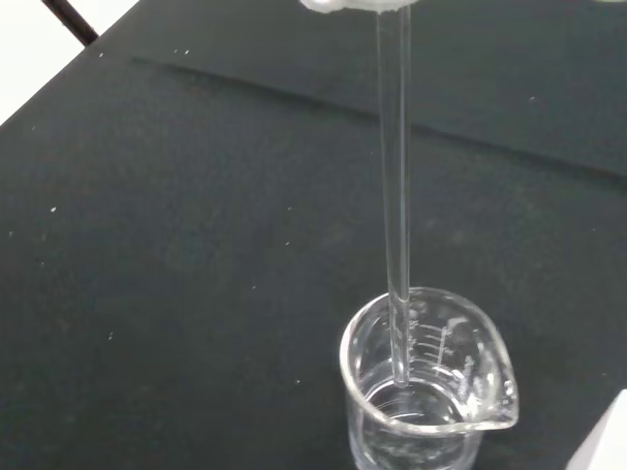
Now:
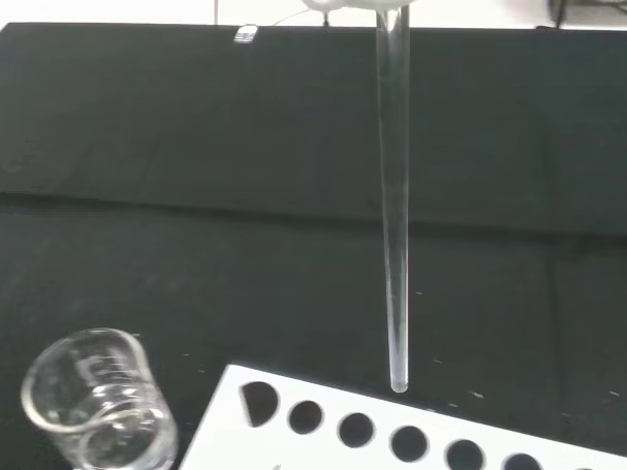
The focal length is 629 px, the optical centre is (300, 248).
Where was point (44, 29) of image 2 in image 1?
out of view
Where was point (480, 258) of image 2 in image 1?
out of view
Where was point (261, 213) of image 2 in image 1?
[574, 173]
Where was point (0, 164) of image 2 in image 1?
[252, 59]
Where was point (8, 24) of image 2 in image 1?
out of view
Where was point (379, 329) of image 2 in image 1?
out of view
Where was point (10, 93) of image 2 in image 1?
out of view
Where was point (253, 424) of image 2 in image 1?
out of view
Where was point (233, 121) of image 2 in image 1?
[534, 49]
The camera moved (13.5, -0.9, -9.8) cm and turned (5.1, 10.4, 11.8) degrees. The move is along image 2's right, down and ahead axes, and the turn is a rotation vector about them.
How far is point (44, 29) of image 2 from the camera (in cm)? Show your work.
Same point in image 1: out of view, so can't triangulate
Depth ≈ 84.5 cm
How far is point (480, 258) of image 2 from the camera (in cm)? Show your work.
Same point in image 1: out of view, so can't triangulate
Depth ≈ 53.0 cm
